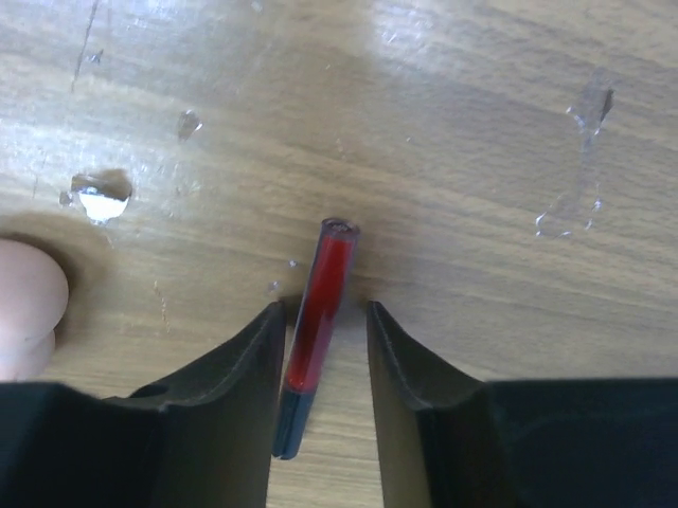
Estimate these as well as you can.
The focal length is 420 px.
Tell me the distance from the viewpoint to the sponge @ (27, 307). The camera is 11.5 centimeters from the sponge @ (27, 307).
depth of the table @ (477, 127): I'd estimate 12.7 centimeters.
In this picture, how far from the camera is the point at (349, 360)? Estimated at 16.5 centimeters.
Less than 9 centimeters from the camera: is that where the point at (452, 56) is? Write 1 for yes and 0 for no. 0
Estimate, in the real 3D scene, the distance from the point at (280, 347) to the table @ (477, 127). It's about 9.1 centimeters.
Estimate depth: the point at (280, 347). Roughly 12.8 centimeters from the viewpoint.
